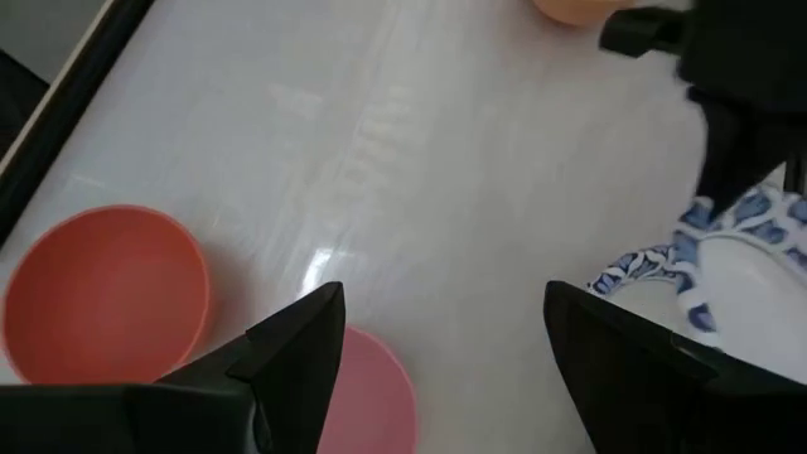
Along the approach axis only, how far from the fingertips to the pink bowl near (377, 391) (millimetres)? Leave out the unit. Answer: 180
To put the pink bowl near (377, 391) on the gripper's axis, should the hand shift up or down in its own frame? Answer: down
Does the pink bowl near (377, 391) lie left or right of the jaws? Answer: left
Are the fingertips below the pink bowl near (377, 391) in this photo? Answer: no
